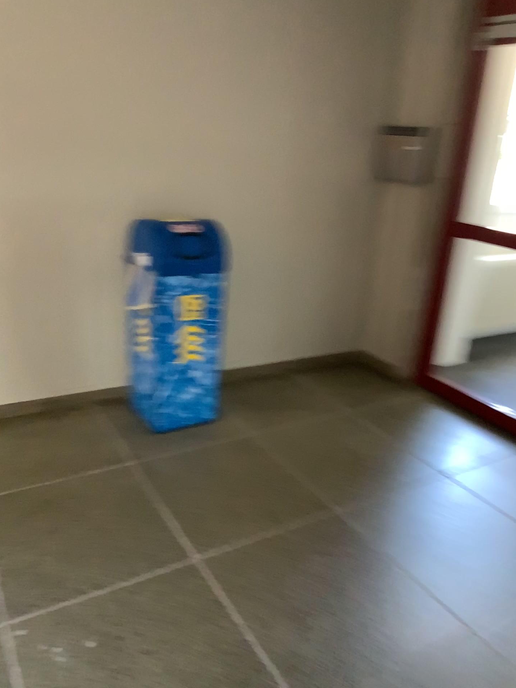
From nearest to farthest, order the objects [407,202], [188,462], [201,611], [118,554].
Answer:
[201,611] < [118,554] < [188,462] < [407,202]

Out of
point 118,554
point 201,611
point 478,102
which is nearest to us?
point 201,611

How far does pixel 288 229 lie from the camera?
11.6 ft

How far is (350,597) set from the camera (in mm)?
2054

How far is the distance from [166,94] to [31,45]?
2.17ft

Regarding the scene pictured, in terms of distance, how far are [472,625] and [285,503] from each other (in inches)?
34.5

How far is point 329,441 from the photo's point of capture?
3117 millimetres

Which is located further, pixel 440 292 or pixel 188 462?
pixel 440 292

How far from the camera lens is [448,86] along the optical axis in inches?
131

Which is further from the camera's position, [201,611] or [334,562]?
[334,562]

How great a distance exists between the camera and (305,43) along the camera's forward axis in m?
3.38

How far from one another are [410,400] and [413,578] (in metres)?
1.69

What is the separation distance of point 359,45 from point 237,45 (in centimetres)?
84

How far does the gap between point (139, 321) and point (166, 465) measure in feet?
2.36

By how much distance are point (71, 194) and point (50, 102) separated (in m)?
0.43

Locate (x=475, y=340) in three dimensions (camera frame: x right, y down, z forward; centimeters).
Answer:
(140, -2, 373)

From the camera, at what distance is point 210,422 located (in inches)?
124

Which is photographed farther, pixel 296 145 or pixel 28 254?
pixel 296 145

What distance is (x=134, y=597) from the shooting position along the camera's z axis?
1.98 m

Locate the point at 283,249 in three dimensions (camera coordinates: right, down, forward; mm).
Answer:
(155, -586, 3566)

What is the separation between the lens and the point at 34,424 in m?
3.02

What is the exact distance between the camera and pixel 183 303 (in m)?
2.83

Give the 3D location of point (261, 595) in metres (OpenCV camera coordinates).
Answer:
(0.01, 0.87, 2.03)
